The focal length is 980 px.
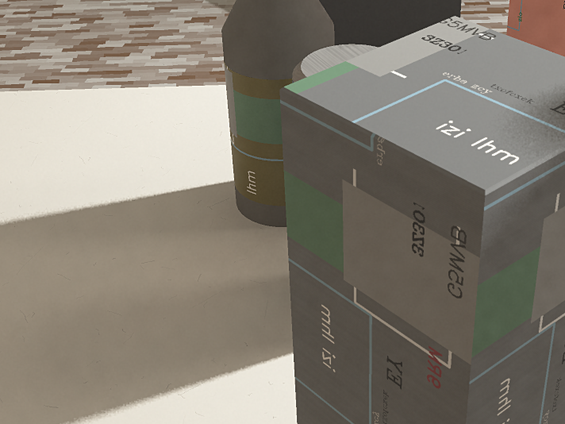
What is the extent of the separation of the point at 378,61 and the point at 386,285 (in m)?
0.065

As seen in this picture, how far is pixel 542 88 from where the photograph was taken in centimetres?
26.3

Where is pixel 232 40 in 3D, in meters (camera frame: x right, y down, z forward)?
(-0.026, -0.091, 0.522)

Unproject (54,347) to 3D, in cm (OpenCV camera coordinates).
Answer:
(-11.5, 6.8, 49.6)

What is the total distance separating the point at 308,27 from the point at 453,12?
6.294 ft

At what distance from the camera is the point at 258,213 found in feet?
1.885

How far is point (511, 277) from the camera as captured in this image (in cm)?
24.7

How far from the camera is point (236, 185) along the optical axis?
1.911 feet

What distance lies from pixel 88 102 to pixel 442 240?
516mm

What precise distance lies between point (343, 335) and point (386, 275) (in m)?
0.037

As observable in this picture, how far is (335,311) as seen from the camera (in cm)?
29.4

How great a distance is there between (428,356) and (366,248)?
0.034m

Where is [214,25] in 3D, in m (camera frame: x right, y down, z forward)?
(-0.177, -0.488, 2.572)

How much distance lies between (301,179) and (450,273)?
0.057m

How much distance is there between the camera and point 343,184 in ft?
0.870

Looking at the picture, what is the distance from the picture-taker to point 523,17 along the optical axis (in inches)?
21.94

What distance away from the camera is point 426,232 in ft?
0.803

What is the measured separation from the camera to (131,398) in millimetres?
463
